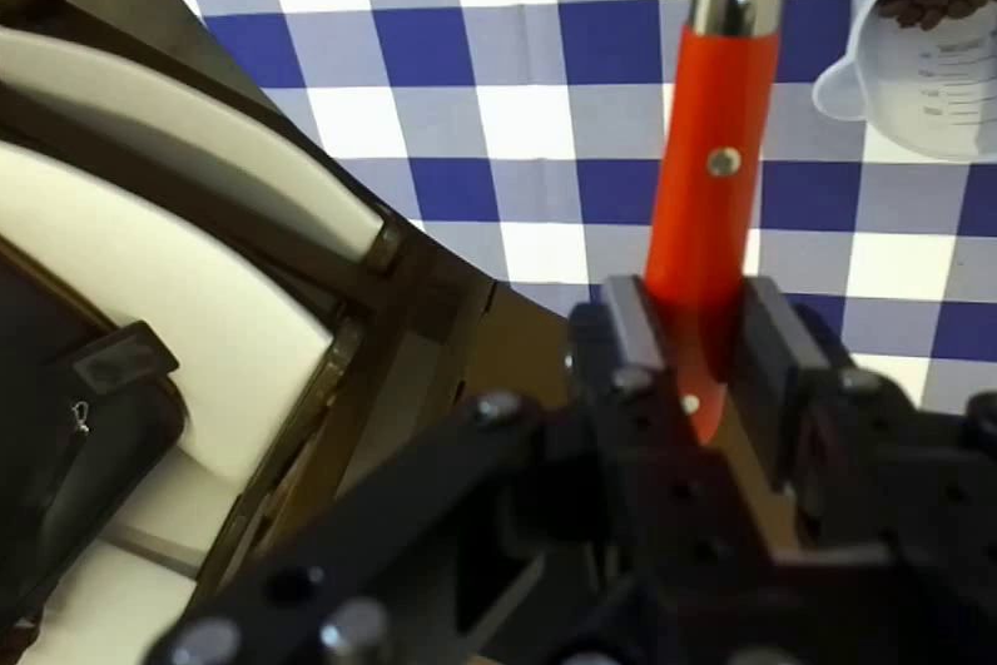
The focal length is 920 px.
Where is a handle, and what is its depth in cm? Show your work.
Pixel: (725, 64)
Opposite edges: (653, 224), (745, 238)
Span in the image = √((745 − 653)² + (238 − 224)²) = 93 px
Physical span ≈ 1.5 cm
Distance from the camera = focal length × physical span ÷ span in the image = 920 × 1.5 ÷ 93 = 14.8 cm
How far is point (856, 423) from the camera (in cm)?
12.0
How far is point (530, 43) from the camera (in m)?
0.42
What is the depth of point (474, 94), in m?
0.44
